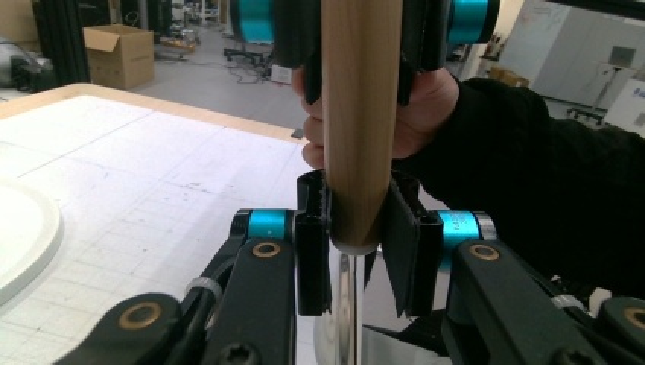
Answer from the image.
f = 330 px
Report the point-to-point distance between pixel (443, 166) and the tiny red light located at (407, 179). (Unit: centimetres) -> not in frame
